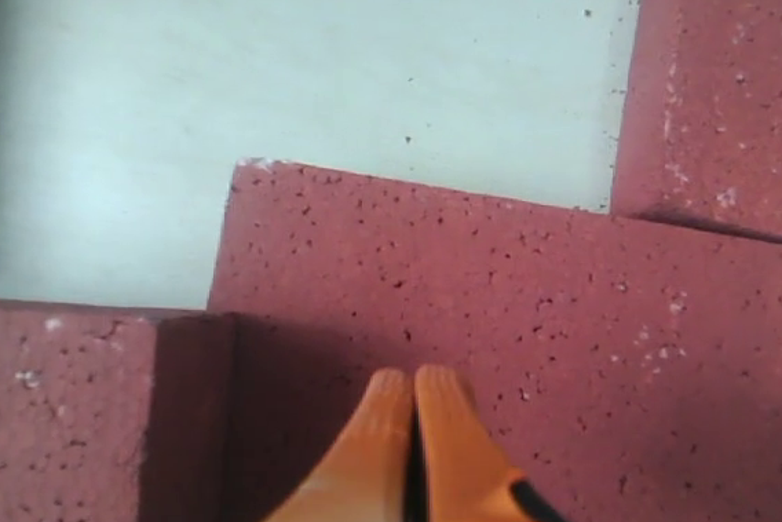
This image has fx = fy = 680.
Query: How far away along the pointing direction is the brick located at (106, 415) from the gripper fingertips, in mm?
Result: 15 mm.
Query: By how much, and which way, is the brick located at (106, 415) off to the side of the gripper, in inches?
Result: Left 2.4 in.
